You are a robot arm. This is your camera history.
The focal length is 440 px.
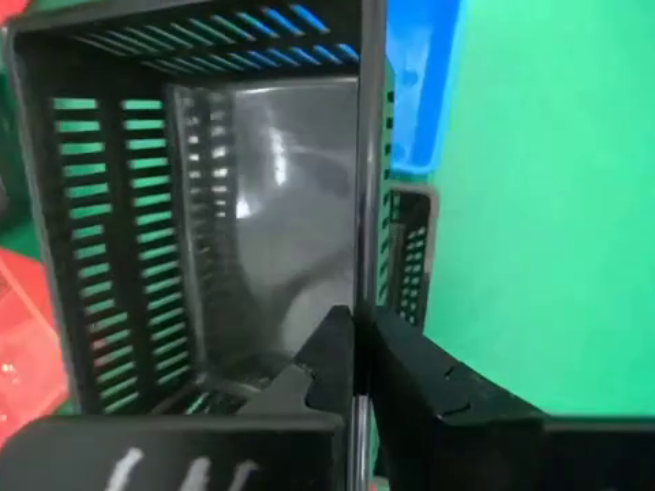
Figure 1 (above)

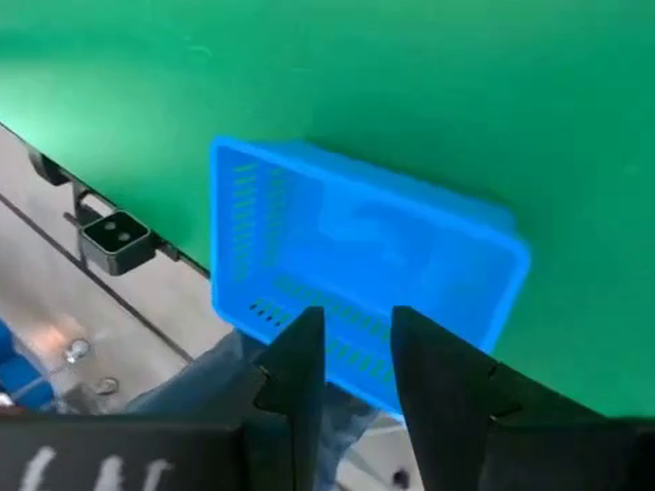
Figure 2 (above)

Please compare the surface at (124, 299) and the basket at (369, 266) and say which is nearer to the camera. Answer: basket at (369, 266)
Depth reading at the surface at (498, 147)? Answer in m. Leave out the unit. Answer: 0.205
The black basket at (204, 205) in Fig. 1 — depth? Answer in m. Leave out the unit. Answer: 0.176
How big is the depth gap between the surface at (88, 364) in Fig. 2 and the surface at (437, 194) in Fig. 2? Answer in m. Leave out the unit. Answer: 2.889
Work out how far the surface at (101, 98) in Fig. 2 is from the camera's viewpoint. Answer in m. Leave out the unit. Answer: 0.348
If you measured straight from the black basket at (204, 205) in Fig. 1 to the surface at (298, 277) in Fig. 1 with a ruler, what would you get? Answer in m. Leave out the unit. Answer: 0.048
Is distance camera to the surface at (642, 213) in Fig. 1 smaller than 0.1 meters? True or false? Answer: False.
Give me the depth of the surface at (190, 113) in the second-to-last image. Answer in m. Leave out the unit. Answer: 0.166
